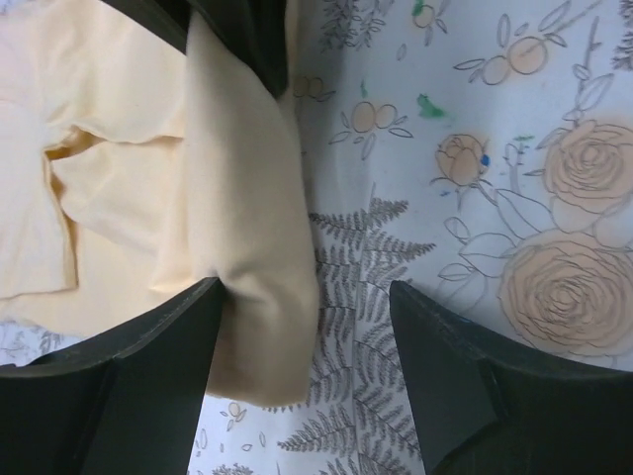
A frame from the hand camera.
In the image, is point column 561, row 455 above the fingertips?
No.
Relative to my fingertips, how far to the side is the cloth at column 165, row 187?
My estimate is 82 millimeters left.
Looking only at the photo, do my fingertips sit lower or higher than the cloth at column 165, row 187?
In the photo, the fingertips appear lower than the cloth at column 165, row 187.
